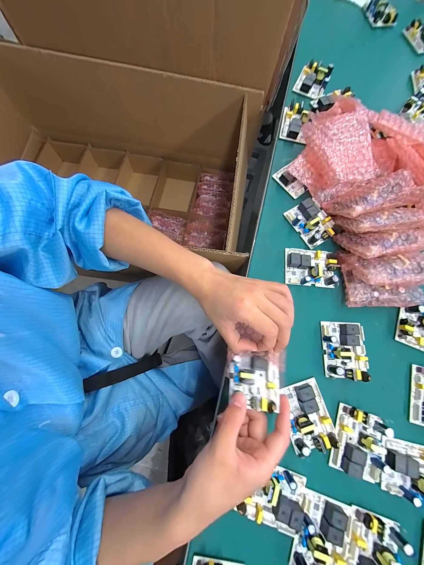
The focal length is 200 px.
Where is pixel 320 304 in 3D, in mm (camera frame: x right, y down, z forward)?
(175, 36, 327)

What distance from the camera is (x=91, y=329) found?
38.7 cm

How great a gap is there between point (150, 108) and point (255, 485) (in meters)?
0.741

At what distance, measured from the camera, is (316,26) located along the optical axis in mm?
508

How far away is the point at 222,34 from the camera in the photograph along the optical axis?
37.7 centimetres

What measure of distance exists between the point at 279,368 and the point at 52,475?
1.012 feet

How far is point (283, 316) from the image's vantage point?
0.233 m

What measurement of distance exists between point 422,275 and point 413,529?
1.072 feet

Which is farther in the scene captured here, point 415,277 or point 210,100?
point 210,100

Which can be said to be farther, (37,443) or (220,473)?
(37,443)

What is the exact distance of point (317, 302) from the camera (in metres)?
0.329

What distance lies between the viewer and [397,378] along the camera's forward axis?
1.001 ft

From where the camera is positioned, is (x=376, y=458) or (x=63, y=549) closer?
(x=63, y=549)

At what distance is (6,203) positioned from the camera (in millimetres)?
219

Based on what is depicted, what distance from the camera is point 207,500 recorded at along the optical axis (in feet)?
0.638

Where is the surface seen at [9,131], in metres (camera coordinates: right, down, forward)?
(-0.586, -0.438, 0.589)

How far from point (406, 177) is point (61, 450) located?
61.9 centimetres

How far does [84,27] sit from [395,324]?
0.932 m

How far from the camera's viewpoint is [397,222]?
0.296 m

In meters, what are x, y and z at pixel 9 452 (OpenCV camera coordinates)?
(-0.232, 0.195, 0.233)

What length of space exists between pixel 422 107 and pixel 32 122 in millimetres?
959

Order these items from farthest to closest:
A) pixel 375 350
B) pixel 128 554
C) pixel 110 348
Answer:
1. pixel 110 348
2. pixel 375 350
3. pixel 128 554

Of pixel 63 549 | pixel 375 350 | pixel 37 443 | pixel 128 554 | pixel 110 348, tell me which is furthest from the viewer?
pixel 110 348
